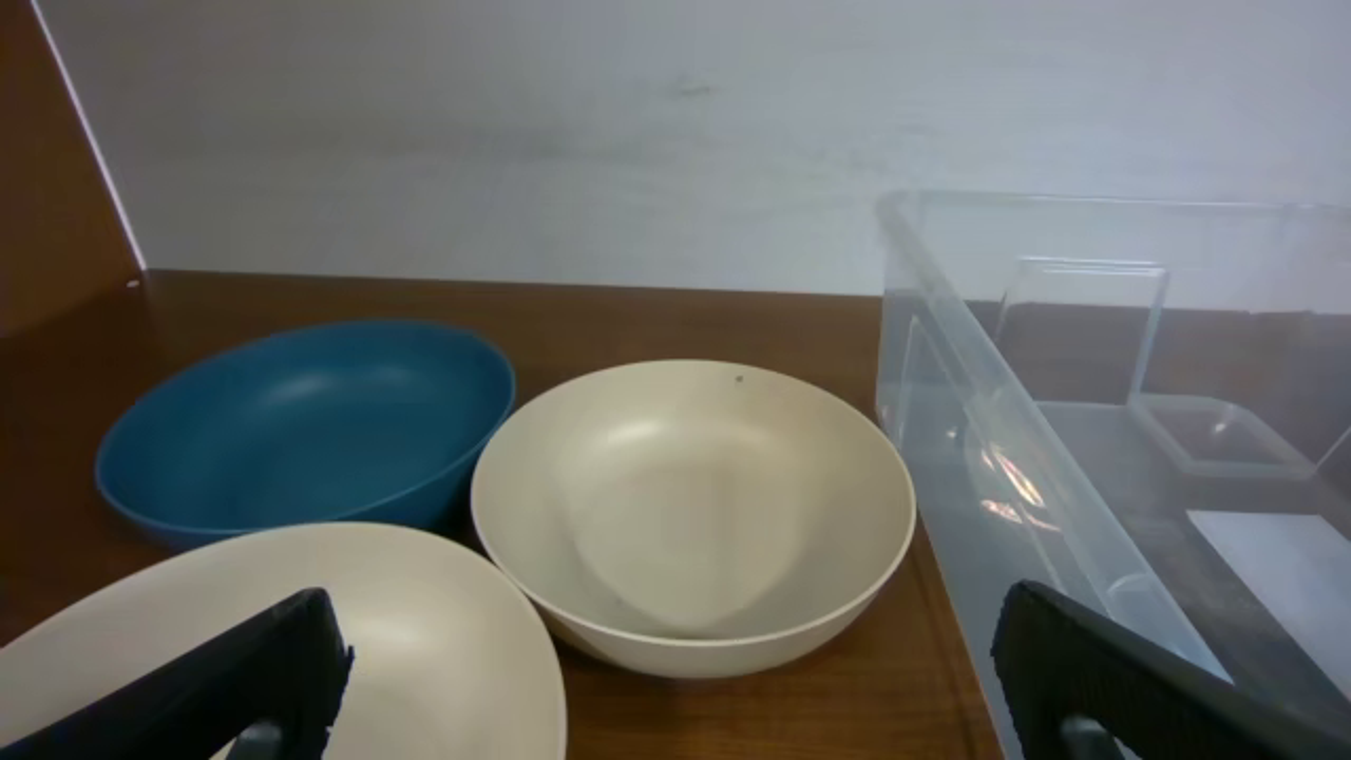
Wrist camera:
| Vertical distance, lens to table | 24.7cm |
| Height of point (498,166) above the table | 10.6cm |
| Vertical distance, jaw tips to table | 16.9cm |
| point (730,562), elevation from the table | 0.0cm |
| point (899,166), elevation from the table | 11.3cm |
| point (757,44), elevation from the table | 20.2cm |
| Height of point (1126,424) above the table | 0.0cm |
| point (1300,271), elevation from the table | 11.3cm |
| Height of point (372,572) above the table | 4.1cm |
